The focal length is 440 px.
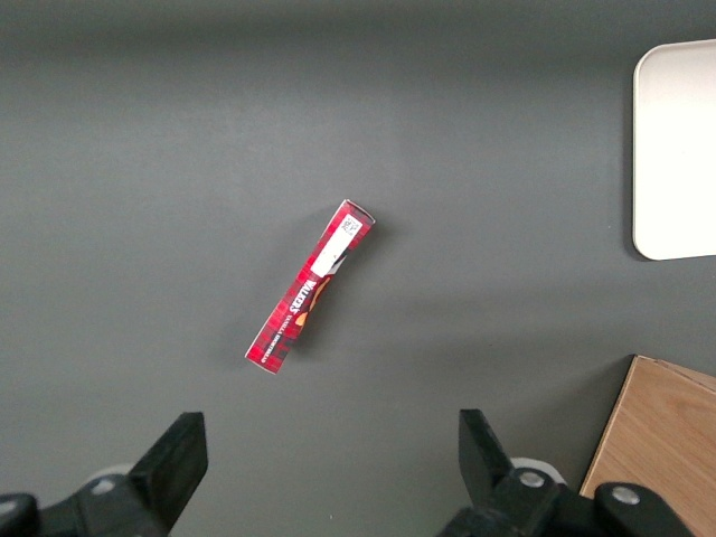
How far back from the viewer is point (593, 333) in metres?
0.580

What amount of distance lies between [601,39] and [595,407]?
475mm

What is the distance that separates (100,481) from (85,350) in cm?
56.5

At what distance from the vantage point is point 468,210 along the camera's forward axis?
55.0cm

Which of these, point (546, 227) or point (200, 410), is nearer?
point (546, 227)

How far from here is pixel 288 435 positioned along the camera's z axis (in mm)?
595

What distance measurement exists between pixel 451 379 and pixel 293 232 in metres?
0.289

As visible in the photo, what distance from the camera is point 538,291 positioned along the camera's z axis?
0.569 m

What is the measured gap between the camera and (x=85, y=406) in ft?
1.913

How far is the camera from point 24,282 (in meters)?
0.555

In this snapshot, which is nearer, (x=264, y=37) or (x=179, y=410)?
(x=264, y=37)

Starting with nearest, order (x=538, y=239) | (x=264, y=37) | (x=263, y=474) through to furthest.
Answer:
(x=264, y=37)
(x=538, y=239)
(x=263, y=474)

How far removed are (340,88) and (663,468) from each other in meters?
0.578

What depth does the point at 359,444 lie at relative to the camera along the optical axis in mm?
600

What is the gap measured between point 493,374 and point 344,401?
0.206m

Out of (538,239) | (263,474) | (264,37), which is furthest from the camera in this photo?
(263,474)

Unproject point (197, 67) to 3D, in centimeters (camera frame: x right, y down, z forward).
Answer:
(-19.8, -25.0, 52.1)

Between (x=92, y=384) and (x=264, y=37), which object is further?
(x=92, y=384)

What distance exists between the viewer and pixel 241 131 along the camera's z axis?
53.2cm

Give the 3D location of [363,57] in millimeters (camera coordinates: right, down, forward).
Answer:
(2, -261, 520)

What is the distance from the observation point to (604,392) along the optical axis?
23.28 inches

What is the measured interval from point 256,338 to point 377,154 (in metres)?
0.276

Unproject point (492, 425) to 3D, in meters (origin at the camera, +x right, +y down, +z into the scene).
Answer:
(0.194, 0.223, 0.636)
